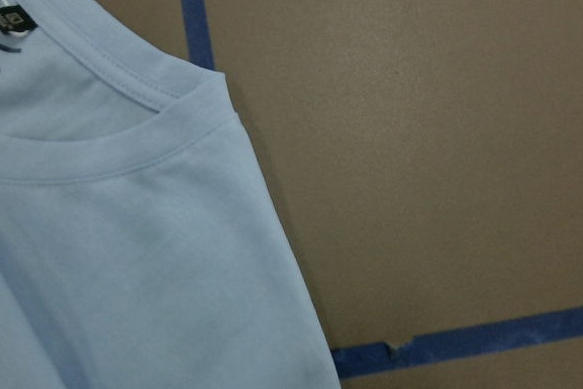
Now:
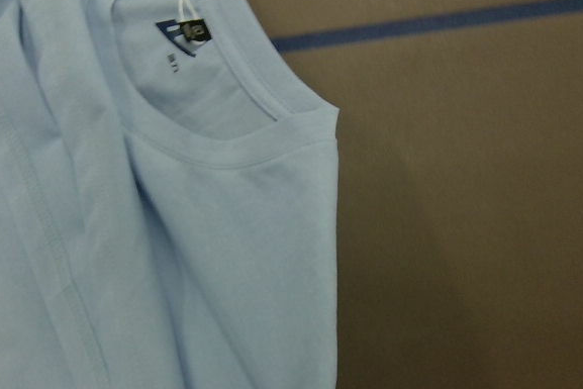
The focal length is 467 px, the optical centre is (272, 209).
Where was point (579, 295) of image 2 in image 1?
out of view
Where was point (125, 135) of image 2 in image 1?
out of view
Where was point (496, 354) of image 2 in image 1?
out of view
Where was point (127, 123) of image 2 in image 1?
out of view
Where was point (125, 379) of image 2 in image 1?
out of view
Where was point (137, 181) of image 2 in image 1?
out of view
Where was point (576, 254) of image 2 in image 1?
out of view
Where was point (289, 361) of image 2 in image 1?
out of view
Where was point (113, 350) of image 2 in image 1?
out of view
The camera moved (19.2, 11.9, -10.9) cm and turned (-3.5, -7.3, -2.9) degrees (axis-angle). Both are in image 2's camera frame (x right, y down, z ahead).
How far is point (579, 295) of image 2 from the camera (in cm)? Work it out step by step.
In image 1: out of view, so can't triangulate
Depth ≈ 21.0 cm
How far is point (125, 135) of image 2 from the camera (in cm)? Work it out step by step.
In image 1: out of view, so can't triangulate
Depth ≈ 23.7 cm
